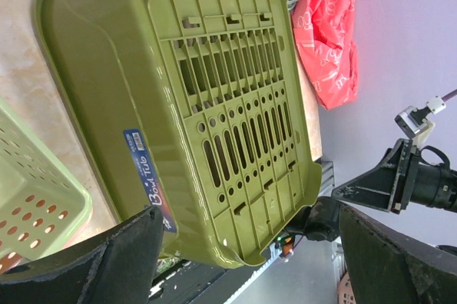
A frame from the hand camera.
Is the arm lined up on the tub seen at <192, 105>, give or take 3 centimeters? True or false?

false

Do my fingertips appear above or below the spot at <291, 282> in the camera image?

above

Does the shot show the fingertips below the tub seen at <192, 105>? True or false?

true

